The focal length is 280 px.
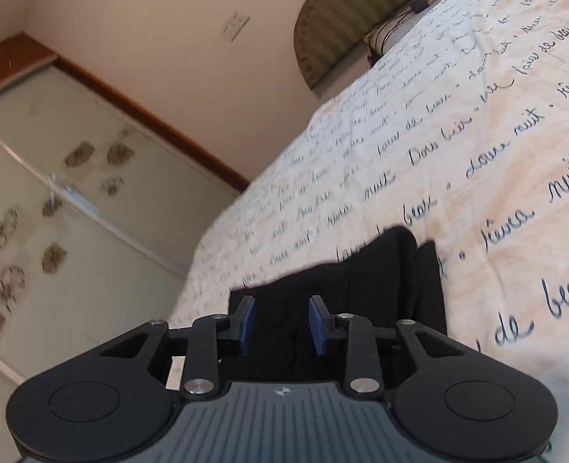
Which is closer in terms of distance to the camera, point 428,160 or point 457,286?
point 457,286

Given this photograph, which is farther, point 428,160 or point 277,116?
point 277,116

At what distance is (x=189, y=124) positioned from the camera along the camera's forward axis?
5.306 feet

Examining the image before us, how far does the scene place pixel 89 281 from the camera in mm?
917

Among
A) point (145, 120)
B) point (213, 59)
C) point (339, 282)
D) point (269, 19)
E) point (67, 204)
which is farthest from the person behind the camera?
point (145, 120)

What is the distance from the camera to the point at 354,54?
1.158 m

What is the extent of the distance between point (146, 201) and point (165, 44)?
921mm

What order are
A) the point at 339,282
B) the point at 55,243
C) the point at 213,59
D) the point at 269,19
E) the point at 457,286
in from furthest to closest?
the point at 213,59 → the point at 269,19 → the point at 55,243 → the point at 339,282 → the point at 457,286

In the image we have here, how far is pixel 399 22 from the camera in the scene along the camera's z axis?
0.773 metres

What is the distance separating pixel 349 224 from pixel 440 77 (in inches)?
9.59

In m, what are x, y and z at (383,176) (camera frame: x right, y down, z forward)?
(0.110, -0.061, 0.296)

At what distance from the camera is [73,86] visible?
131.7 centimetres

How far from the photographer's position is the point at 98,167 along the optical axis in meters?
1.224

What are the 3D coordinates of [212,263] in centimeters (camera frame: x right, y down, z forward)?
(-18.4, 8.1, 70.6)

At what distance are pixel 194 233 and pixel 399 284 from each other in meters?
1.357

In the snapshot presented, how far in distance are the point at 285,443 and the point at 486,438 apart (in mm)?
40

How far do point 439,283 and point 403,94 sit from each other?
0.324 metres

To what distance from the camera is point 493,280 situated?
0.136 meters

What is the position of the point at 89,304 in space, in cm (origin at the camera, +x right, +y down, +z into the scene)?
(-75.1, 27.5, 87.0)

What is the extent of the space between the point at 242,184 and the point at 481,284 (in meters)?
1.776

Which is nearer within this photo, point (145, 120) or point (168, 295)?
point (168, 295)

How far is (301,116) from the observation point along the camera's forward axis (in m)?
1.476

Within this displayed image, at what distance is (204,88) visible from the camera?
1438 millimetres
